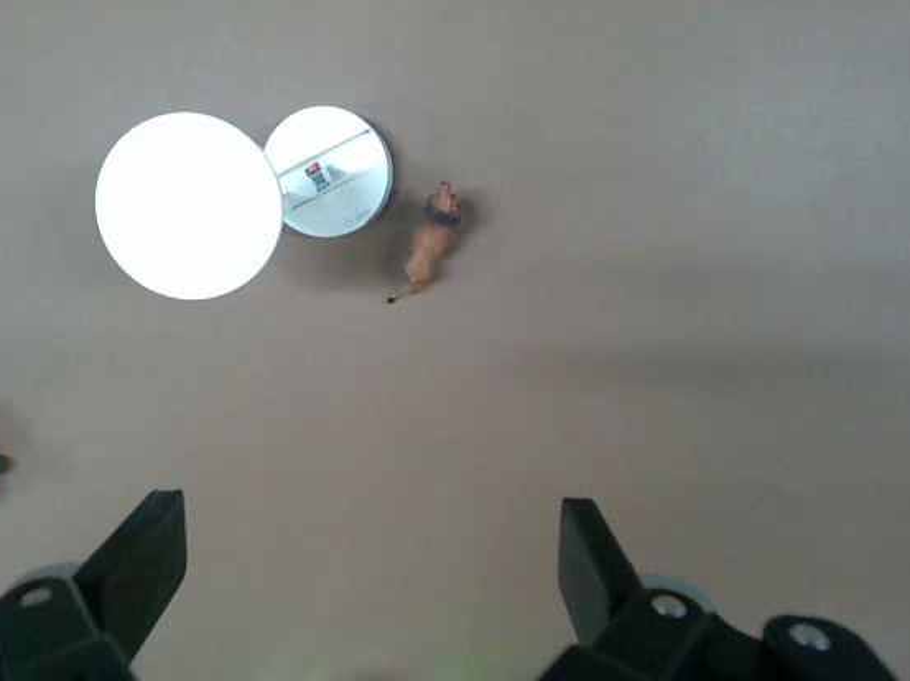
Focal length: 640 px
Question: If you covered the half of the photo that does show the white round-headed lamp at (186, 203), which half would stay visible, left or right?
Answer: right

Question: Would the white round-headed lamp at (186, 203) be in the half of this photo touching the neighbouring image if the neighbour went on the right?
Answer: no

